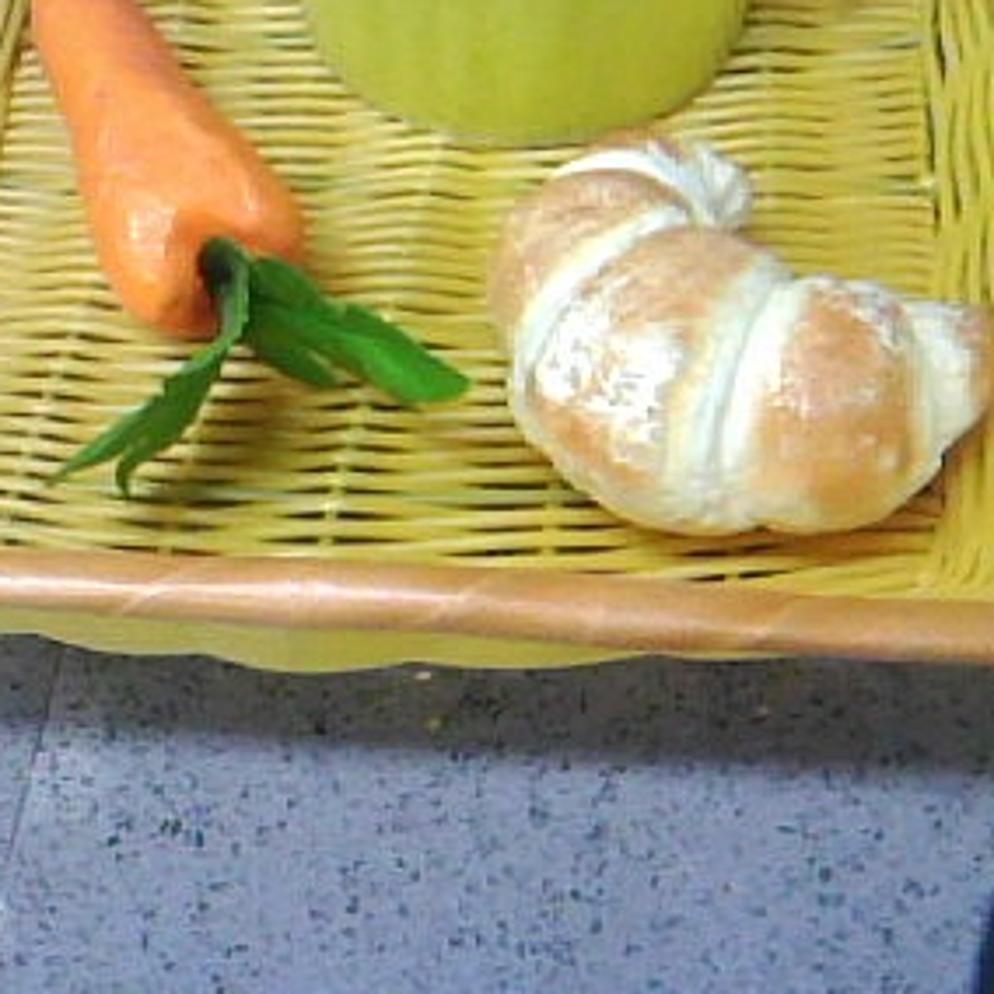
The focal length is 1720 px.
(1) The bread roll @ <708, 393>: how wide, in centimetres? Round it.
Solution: 5
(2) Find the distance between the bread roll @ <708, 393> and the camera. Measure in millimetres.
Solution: 294
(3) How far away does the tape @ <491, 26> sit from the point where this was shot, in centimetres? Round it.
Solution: 37
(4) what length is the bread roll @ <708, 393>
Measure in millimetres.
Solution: 90
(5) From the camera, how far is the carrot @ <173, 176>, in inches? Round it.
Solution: 13
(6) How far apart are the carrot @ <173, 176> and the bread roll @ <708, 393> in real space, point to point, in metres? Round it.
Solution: 0.12
